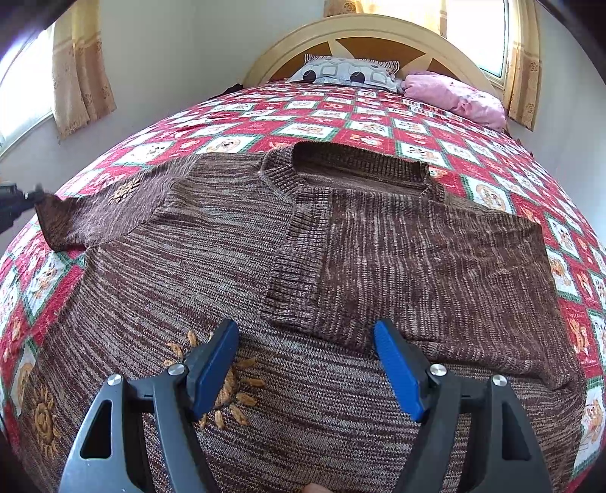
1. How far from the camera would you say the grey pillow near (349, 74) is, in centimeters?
92.0 centimeters or so.
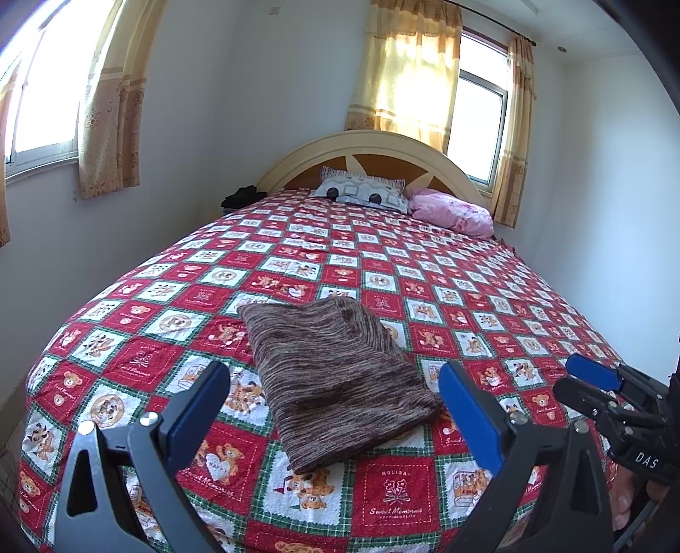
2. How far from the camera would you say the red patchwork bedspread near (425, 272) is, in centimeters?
72.5 centimeters or so.
